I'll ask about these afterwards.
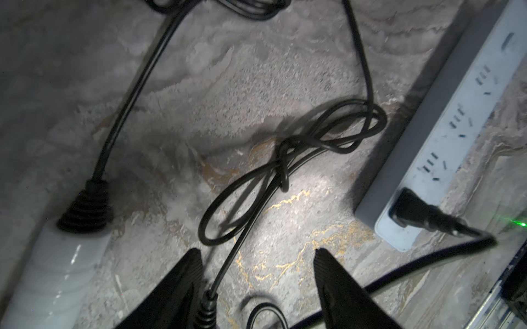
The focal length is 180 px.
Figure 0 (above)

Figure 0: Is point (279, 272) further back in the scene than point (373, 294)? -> yep
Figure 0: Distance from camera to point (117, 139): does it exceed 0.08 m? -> yep
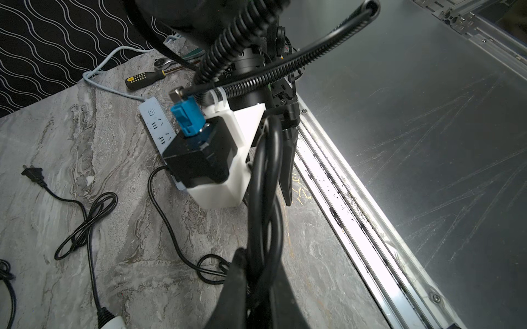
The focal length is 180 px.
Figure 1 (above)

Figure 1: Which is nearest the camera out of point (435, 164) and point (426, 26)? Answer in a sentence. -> The closer one is point (435, 164).
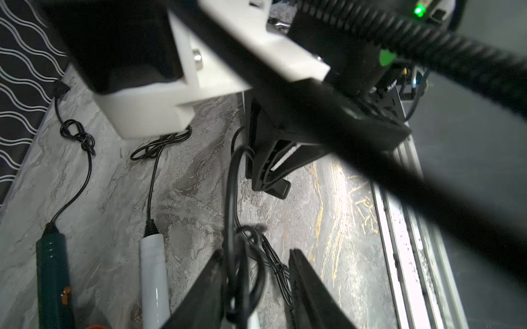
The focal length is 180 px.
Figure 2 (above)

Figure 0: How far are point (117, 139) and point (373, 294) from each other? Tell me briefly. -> Around 0.199 m, point to point.
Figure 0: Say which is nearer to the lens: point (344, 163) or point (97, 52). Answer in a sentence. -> Point (97, 52) is closer to the camera.
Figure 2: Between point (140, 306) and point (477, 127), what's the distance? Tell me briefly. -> ~0.651 m
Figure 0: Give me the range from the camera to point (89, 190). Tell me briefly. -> Looks like 0.116 m.
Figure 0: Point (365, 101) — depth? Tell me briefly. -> Estimated at 0.161 m.
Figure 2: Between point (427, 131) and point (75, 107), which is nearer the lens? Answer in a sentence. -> Point (427, 131) is the nearer one.
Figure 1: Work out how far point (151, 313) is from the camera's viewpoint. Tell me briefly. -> Roughly 0.296 m from the viewpoint.
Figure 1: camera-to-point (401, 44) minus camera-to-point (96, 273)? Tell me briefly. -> 0.117 m.
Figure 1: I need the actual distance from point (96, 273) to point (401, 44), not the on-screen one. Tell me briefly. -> roughly 0.778 m
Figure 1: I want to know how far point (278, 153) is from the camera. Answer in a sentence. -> Point (278, 153) sits about 0.072 m away.
